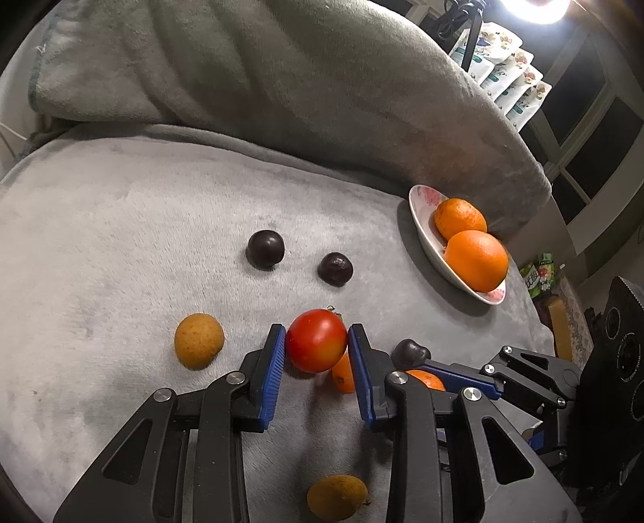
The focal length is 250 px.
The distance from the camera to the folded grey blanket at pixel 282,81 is 167 mm.
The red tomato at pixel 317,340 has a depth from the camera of 109 mm.
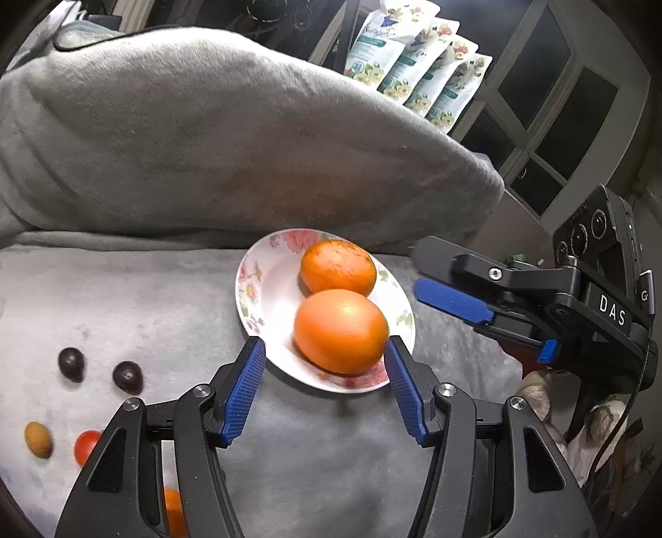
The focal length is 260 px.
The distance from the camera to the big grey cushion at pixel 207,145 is 156 mm.
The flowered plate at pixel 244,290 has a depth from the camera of 197 mm.
